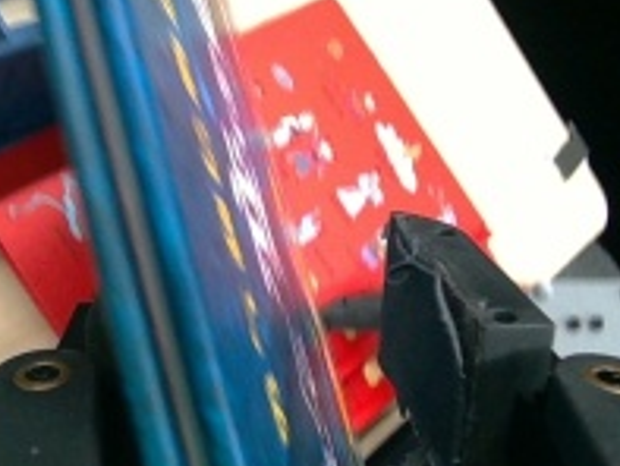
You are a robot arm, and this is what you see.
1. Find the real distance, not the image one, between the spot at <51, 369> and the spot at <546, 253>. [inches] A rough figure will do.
18 inches
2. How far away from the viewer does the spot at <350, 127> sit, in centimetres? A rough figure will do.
38 centimetres
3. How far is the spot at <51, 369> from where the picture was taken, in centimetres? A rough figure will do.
8 centimetres
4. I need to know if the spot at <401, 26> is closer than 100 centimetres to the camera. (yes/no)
yes
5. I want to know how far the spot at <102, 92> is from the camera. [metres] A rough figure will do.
0.06 metres
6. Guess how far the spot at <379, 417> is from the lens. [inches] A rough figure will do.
15 inches
